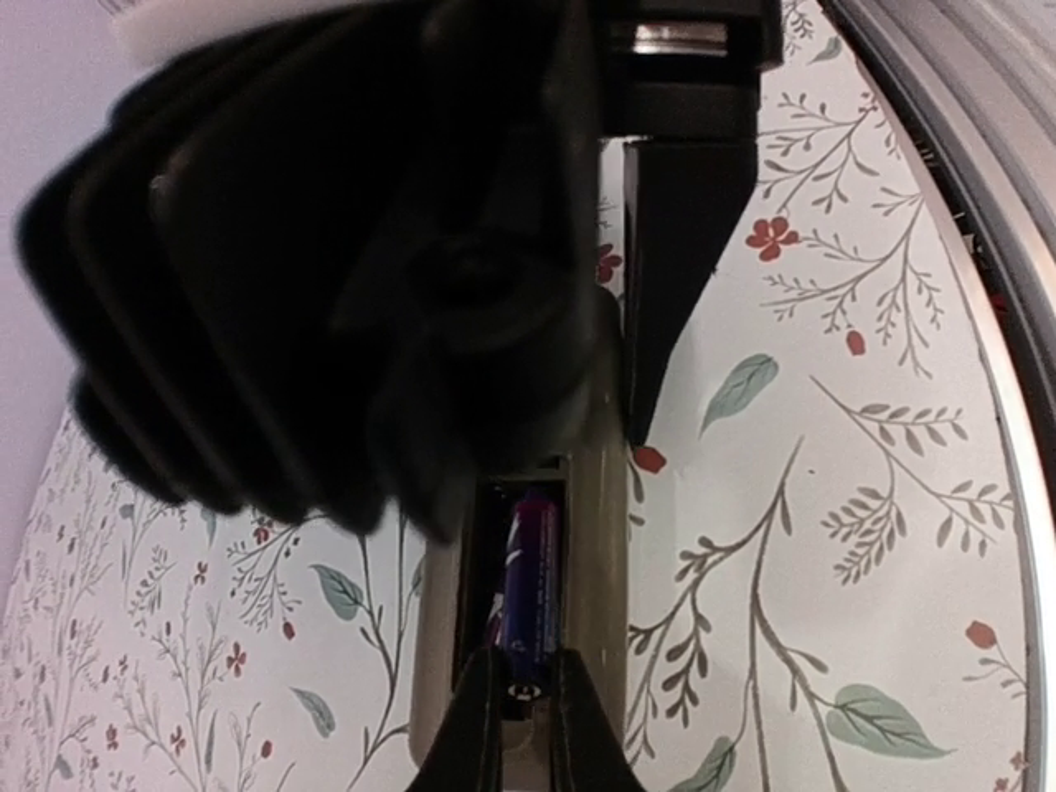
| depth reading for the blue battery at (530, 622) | 3.7 inches |
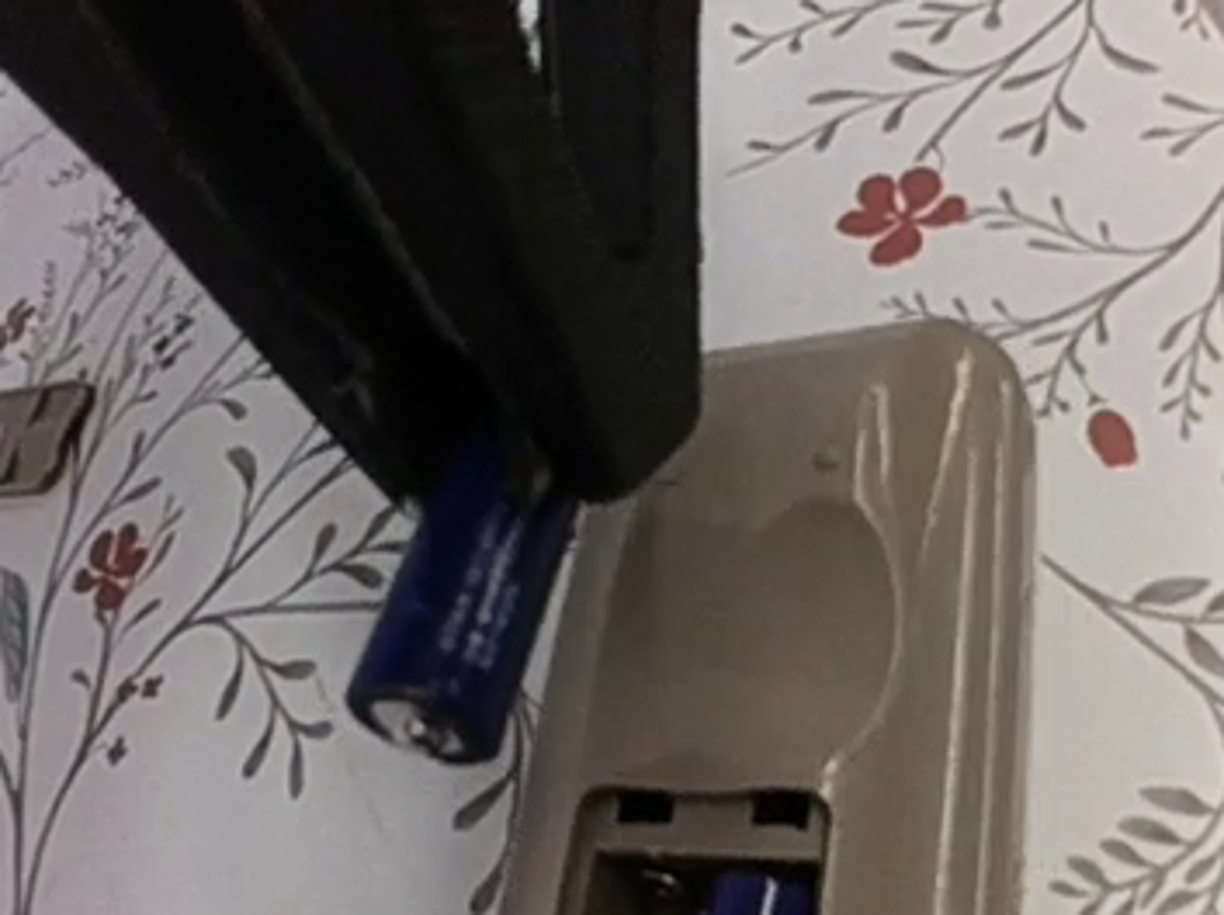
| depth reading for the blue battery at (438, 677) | 2.7 inches |
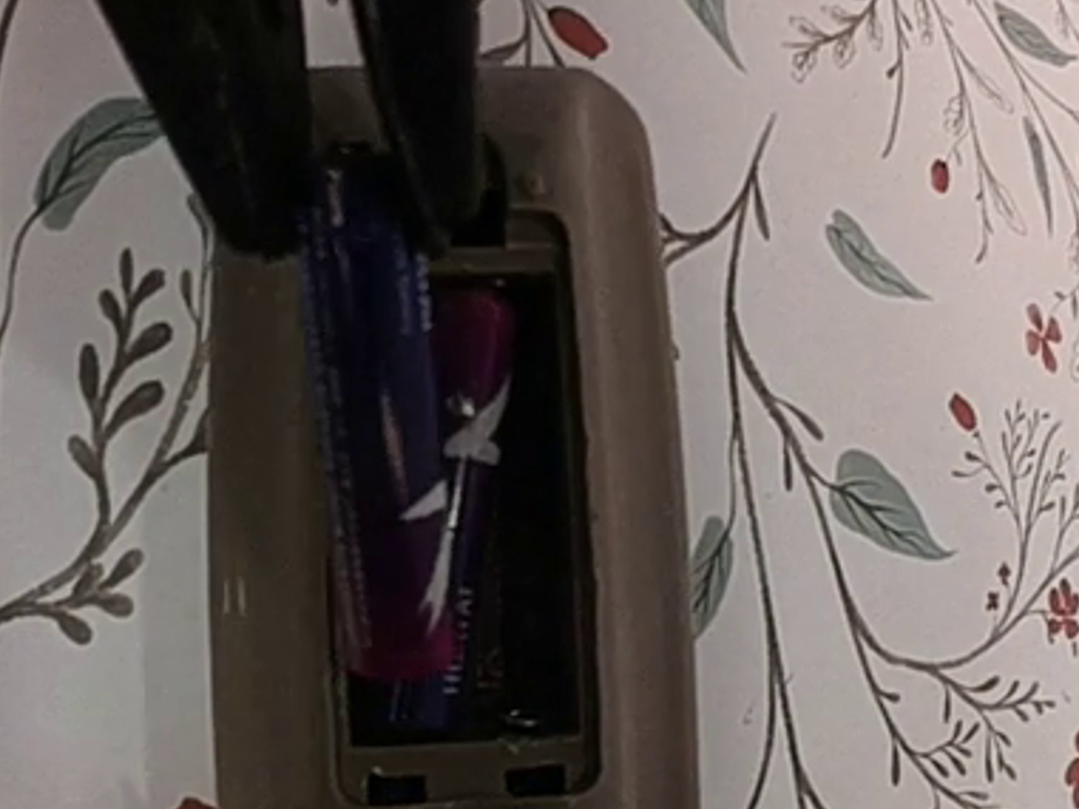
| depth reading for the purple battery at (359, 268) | 2.8 inches |
